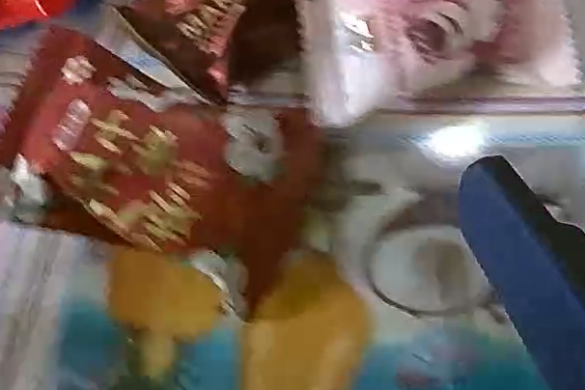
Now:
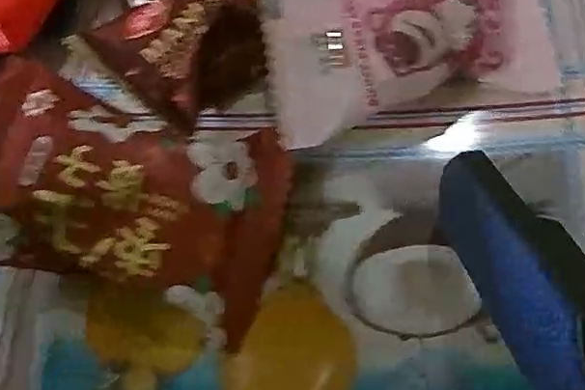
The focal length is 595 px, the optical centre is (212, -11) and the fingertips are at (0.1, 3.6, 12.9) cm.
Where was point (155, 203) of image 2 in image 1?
[187, 171]
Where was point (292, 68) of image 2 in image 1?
[325, 49]
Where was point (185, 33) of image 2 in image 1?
[223, 11]
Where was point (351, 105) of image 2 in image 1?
[381, 88]
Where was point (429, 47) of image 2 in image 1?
[456, 37]
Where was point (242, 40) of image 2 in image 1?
[276, 20]
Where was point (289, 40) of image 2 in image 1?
[323, 22]
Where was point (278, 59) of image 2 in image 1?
[312, 39]
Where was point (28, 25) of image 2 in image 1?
out of view
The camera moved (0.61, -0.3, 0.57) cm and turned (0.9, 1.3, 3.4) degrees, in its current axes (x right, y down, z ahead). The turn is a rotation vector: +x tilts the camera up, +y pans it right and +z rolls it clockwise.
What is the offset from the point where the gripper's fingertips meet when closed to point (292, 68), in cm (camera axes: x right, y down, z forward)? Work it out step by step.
Same point in image 1: (325, 49)
Lens distortion: small
With the camera's turn undone = (325, 49) rotated by (-0.9, -1.3, -3.4) degrees = (315, 52)
Shift in x = 315 - 292 = 23 px
Pixels from centre = 315 - 212 = 103 px
Depth = (focal length × move right - pixels from centre × move ahead) / shift = (595 × 0.61 - 103 × 0.57) / 23 = (362.95 - 58.71) / 23 = 304.24 / 23 = 13.2 cm
Right of the camera = (x - centre x) × depth / focal length = (292 - 212) × 13.2 / 595 = 1.8 cm
Down from the camera = (y - centre y) × depth / focal length = (68 - (-11)) × 13.2 / 595 = 1.8 cm
From the fingertips = (right, down, depth) - fingertips = (1.8, 1.8, 13.2) - (0.1, 3.6, 12.9) = (1.7, -1.8, 0.3) cm
Between the fingers? maybe
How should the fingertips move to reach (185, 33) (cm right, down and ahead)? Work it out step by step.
Same point in image 1: (223, 11)
Lens distortion: small
With the camera's turn undone = (223, 11) rotated by (-0.9, -1.3, -3.4) degrees = (211, 20)
Shift in x = 211 - 185 = 26 px
Pixels from centre = 211 - 212 = -1 px
Depth = (focal length × move right - pixels from centre × move ahead) / shift = (595 × 0.61 - (-1) × 0.57) / 26 = (362.95 - (-0.57)) / 26 = 363.52 / 26 = 14.0 cm
Right of the camera = (x - centre x) × depth / focal length = (185 - 212) × 14.0 / 595 = -0.6 cm
Down from the camera = (y - centre y) × depth / focal length = (33 - (-11)) × 14.0 / 595 = 1.0 cm
From the fingertips = (right, down, depth) - fingertips = (-0.6, 1.0, 14.0) - (0.1, 3.6, 12.9) = (-0.7, -2.6, 1.1) cm
Between the fingers? no
